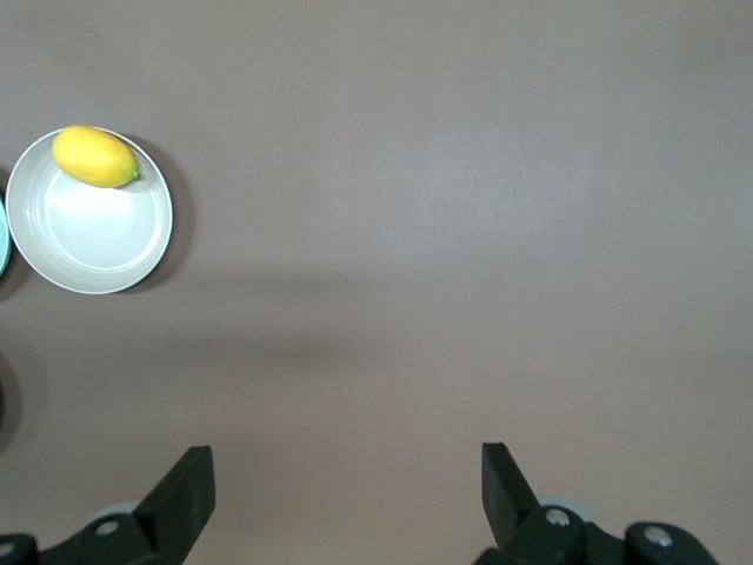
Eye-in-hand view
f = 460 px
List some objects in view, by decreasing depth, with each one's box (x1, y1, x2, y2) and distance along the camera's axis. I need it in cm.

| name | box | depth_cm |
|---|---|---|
| white plate | [6, 131, 173, 294] | 55.9 |
| teal plate | [0, 198, 12, 275] | 55.2 |
| yellow lemon | [52, 125, 139, 187] | 49.1 |

